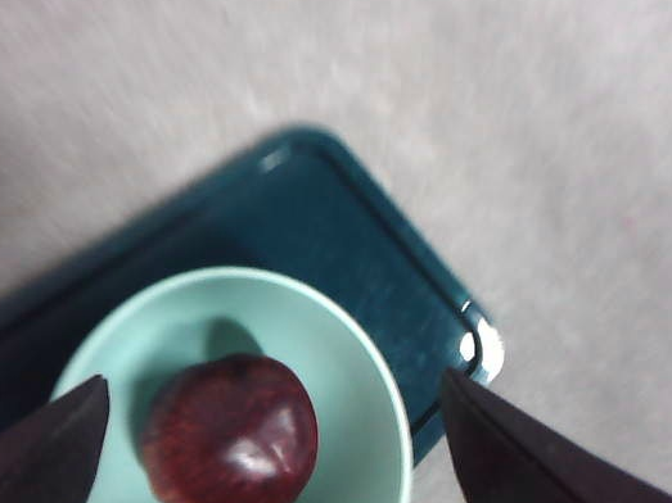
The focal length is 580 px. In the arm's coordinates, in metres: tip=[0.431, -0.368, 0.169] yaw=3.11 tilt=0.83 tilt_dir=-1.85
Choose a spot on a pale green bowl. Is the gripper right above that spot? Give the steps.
Pale green bowl: at (370, 377)
Going straight down, the gripper lands at: (221, 435)
Offset right in the image ≈ 0.058 m
Offset up in the image ≈ 0.024 m
Image right, in the arm's axes = (cos(yaw), sin(yaw)) = (cos(3.11), sin(3.11)) = (-1.000, 0.032)
Image up, in the arm's axes = (-sin(yaw), cos(yaw)) = (-0.032, -1.000)
Move = offset right × image right + offset up × image up = 0.058 × (-1.000, 0.032) + 0.024 × (-0.032, -1.000) = (-0.059, -0.022) m
Goal = tip + move = (0.431, -0.368) + (-0.059, -0.022) = (0.372, -0.390) m
Length of the move = √((-0.059)² + (-0.022)²) = 0.063 m
Lined up (within 0.02 m)? 0.063 ≥ 0.02, so no
